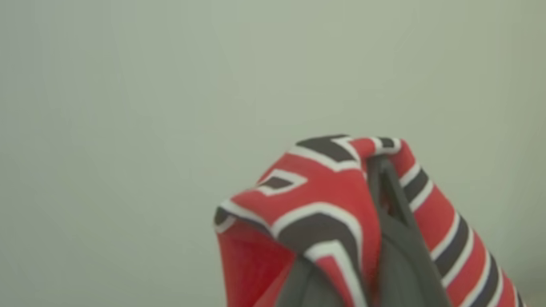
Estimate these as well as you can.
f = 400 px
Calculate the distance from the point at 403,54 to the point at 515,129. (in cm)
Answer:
I get 24.8 centimeters.
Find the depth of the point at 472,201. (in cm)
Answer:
Estimated at 64.8 centimeters.
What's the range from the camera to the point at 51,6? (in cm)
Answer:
I'd say 52.7 centimeters.
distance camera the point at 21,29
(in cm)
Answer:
52.8 centimeters, roughly.
